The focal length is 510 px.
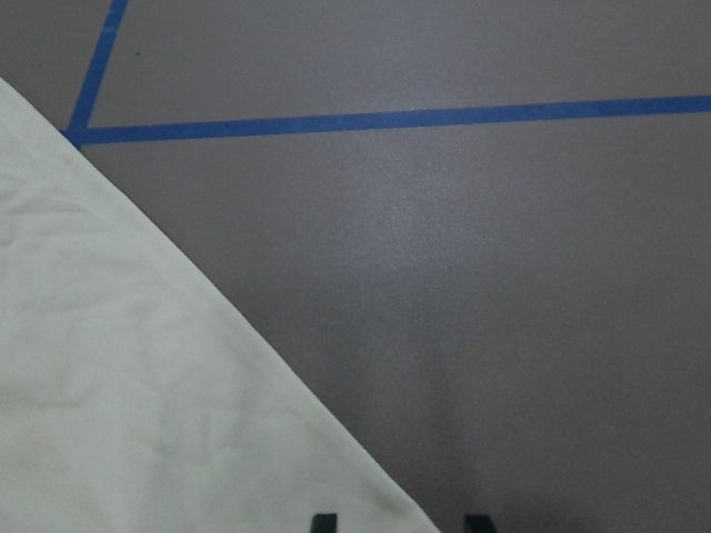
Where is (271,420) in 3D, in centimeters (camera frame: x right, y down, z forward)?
(-3.0, 5.4, 17.9)

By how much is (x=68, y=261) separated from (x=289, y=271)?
94 millimetres

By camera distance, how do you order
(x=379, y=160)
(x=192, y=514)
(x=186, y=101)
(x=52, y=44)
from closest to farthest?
1. (x=192, y=514)
2. (x=379, y=160)
3. (x=186, y=101)
4. (x=52, y=44)

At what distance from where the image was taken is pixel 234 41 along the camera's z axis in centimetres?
27.6

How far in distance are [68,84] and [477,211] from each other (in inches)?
8.66

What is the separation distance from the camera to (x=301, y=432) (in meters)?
0.177

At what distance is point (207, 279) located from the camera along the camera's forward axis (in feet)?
0.680

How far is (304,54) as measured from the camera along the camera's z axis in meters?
0.267

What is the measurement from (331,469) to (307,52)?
204mm

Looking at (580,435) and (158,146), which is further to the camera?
(158,146)

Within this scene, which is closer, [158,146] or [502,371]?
[502,371]

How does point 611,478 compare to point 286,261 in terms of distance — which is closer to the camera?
point 611,478

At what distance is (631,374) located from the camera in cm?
18.2

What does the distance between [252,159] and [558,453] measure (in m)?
0.174

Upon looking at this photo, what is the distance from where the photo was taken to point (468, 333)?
0.193 m

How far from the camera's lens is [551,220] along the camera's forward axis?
213 mm

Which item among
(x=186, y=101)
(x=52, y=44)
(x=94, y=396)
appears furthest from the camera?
(x=52, y=44)

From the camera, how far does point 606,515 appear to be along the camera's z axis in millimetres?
162

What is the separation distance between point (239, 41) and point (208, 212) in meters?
0.109

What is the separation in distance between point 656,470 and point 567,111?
156 millimetres

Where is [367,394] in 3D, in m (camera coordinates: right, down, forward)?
(0.004, 0.047, 0.184)

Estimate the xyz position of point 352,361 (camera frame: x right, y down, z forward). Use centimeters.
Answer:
(-0.2, 3.6, 19.0)

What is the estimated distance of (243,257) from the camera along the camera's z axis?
0.214m
